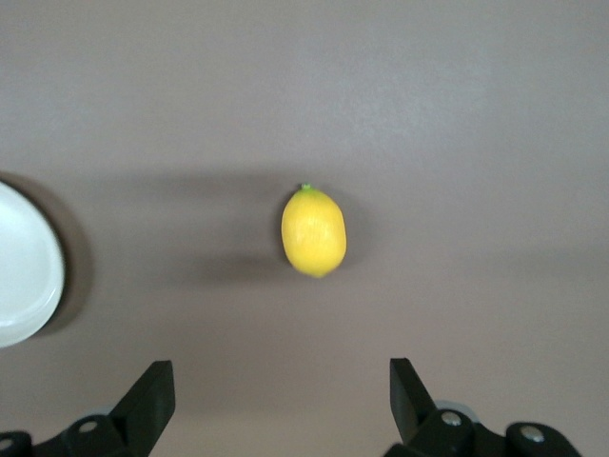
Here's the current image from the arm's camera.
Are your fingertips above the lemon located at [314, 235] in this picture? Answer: No.
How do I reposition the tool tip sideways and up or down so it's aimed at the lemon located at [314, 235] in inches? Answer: 0.8 inches right, then 1.3 inches up.
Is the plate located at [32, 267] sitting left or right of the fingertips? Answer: Left.
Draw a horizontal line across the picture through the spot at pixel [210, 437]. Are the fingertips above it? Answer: Yes.
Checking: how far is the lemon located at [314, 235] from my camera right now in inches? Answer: 13.8 inches.
